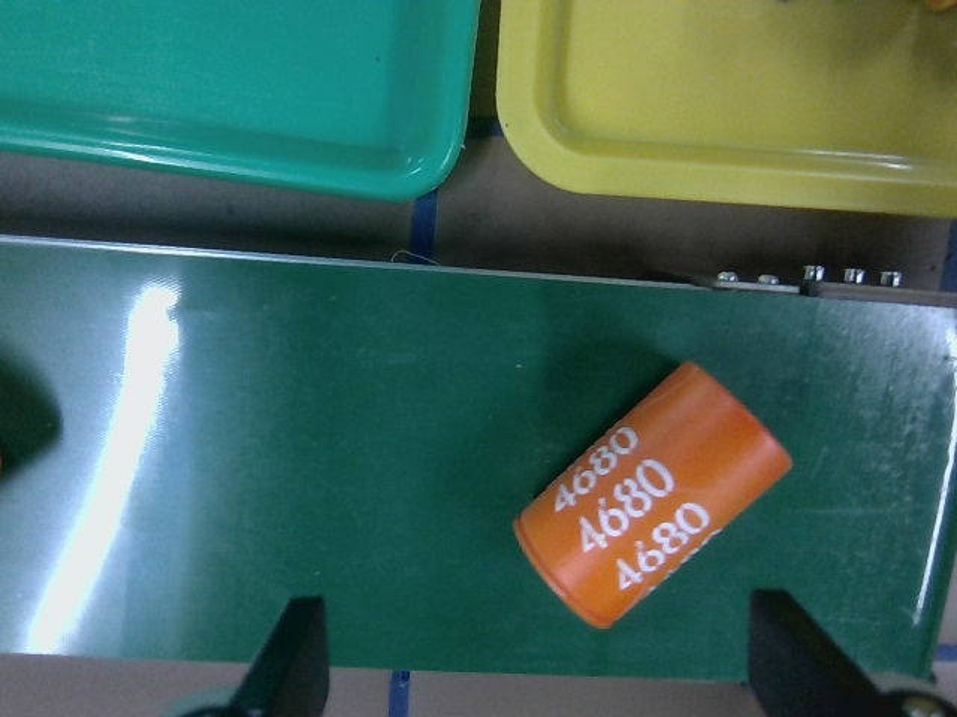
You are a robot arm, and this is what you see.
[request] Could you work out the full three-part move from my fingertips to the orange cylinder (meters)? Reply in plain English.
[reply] From the current fingertip position, the orange cylinder is reached by moving 0.051 meters right, 0.021 meters up and 0.054 meters forward.
